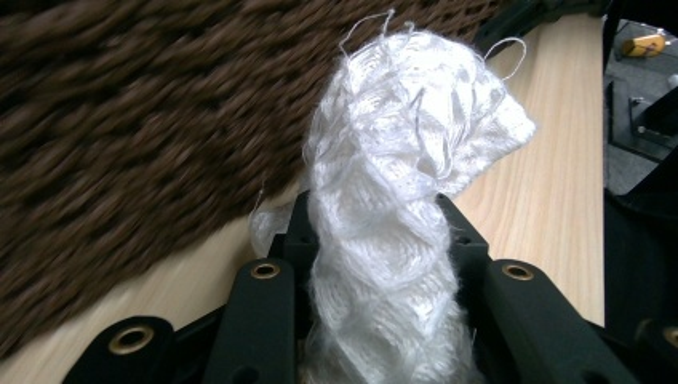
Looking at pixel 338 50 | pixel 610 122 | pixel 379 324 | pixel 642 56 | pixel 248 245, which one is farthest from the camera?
pixel 642 56

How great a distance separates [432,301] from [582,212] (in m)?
0.165

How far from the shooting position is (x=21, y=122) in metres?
0.067

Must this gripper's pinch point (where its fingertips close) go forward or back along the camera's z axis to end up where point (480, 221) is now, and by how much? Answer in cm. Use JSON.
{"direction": "forward", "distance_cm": 6.1}

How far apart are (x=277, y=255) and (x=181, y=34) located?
0.181 feet

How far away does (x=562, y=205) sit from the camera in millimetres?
185

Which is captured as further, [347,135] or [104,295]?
[104,295]

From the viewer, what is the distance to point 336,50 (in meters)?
0.123

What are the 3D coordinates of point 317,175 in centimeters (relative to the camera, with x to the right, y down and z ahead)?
(-0.5, -0.4, 8.0)

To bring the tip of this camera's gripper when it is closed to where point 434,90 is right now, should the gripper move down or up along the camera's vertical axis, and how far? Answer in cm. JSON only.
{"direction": "up", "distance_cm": 3.2}

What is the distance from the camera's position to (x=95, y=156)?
0.084m

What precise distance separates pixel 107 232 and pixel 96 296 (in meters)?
0.040

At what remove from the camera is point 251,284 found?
2.66 inches

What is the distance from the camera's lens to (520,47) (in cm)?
24.2

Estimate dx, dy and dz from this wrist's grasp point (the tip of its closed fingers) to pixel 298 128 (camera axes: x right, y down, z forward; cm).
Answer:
(-2.6, -3.3, 2.6)

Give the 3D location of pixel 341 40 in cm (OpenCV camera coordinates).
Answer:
(0.1, -5.3, 12.1)

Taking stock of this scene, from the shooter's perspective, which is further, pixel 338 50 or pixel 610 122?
pixel 610 122

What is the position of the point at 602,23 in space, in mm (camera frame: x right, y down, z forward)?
(205, -132, 269)

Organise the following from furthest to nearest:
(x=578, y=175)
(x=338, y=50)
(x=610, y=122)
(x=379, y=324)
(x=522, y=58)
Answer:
(x=610, y=122)
(x=522, y=58)
(x=578, y=175)
(x=338, y=50)
(x=379, y=324)

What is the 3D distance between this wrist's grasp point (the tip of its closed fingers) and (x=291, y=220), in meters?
0.033

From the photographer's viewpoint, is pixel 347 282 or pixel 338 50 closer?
pixel 347 282

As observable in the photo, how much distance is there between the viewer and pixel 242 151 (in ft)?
0.409

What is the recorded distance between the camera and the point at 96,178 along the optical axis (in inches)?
3.51

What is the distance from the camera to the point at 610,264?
24.9 centimetres

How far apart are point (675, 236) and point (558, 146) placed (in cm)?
14.9

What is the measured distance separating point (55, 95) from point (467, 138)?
0.093 m

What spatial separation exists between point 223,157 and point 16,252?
2.35 inches
